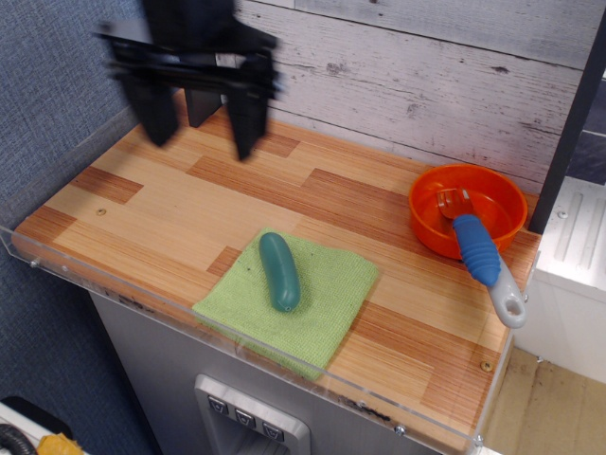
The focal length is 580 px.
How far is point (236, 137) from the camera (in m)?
0.312
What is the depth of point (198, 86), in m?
0.307
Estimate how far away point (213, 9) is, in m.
0.288
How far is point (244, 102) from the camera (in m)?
0.291
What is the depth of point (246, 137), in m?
0.309
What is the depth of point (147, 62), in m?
0.314
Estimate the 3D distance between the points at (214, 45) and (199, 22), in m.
0.013
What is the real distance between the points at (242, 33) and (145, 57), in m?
0.062
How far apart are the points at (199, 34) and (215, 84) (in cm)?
3.0
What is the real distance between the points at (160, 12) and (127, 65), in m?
0.043
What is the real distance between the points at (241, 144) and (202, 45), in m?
0.056
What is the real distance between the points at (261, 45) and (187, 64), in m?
0.051
